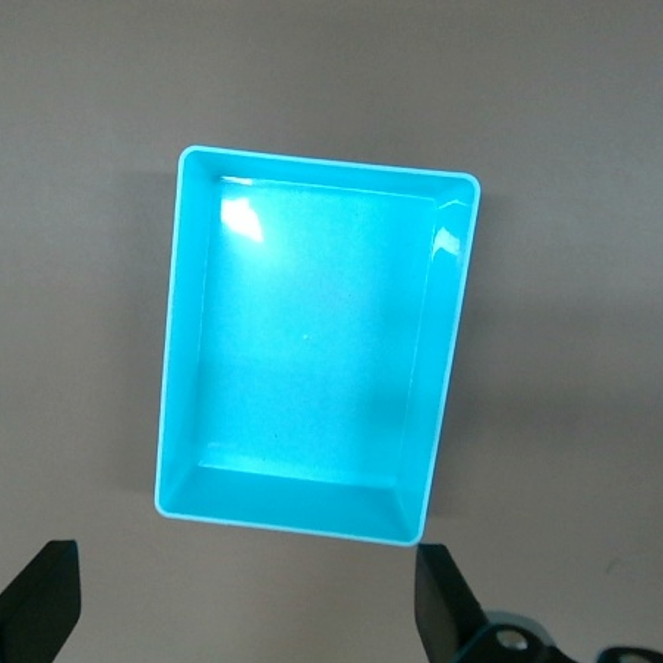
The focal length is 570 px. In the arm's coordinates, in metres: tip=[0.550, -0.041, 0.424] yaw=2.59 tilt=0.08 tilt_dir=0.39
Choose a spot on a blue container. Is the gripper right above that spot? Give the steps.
Blue container: at (318, 271)
Going straight down, the gripper lands at: (292, 358)
Gap right in the picture: about 0.029 m
Gap up in the picture: about 0.087 m
Picture right, in the arm's axes = (cos(yaw), sin(yaw)) = (cos(2.59), sin(2.59)) = (-0.852, 0.524)
Picture up, in the arm's axes = (-sin(yaw), cos(yaw)) = (-0.524, -0.852)
Move = gap right * picture right + gap up * picture up = 0.029 * (-0.852, 0.524) + 0.087 * (-0.524, -0.852) = (-0.070, -0.059) m
Target = tip + move = (0.550, -0.041) + (-0.070, -0.059) = (0.480, -0.100) m
Distance to move = sqrt((-0.070)^2 + (-0.059)^2) = 0.092 m
Lined up (within 0.02 m)? 0.092 >= 0.02, so no
